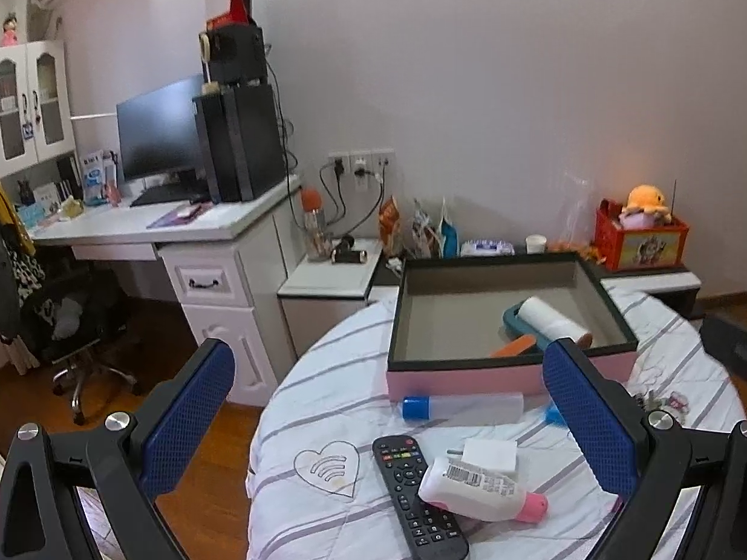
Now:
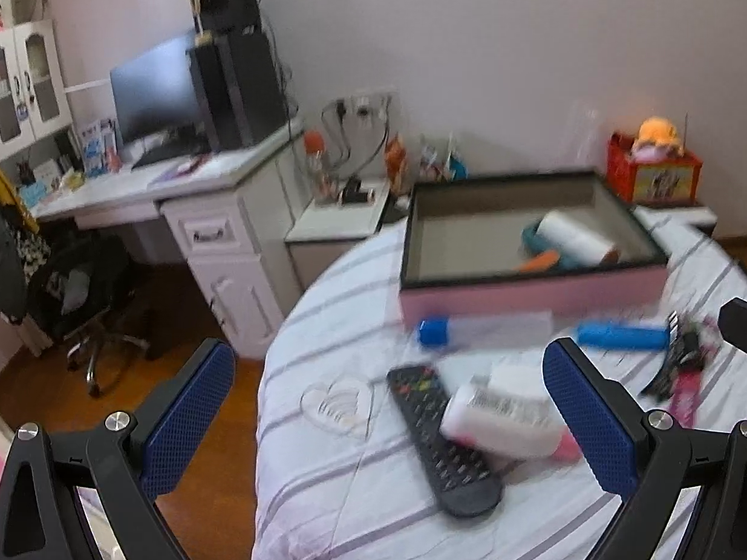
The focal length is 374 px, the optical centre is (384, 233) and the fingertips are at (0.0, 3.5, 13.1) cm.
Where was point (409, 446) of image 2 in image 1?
[390, 506]
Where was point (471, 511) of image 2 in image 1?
out of view
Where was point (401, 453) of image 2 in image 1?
[382, 512]
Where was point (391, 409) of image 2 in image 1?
[375, 474]
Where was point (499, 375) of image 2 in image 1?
[471, 449]
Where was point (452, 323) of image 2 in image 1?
[434, 400]
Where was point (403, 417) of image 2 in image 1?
[386, 481]
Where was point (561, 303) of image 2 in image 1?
[534, 384]
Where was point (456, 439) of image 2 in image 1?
[431, 504]
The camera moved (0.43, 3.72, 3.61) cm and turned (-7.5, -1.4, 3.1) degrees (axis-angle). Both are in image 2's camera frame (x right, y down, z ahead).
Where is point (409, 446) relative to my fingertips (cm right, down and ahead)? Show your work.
Match in image 1: (390, 506)
Lens distortion: too large to triangulate
Depth ≈ 24.8 cm
Right of the camera ≈ 1.9 cm
Down from the camera ≈ 16.0 cm
From the fingertips = (right, down, depth) − fingertips = (1.9, 16.0, 24.8) − (0.0, 3.5, 13.1) = (1.9, 12.5, 11.7) cm
Between the fingers? no
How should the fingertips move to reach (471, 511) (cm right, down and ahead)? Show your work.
Match in image 1: out of view, so can't triangulate
Depth ≈ 18.2 cm
Right of the camera ≈ 5.5 cm
Down from the camera ≈ 17.5 cm
From the fingertips = (right, down, depth) − fingertips = (5.5, 17.5, 18.2) − (0.0, 3.5, 13.1) = (5.5, 14.0, 5.1) cm
Between the fingers? no
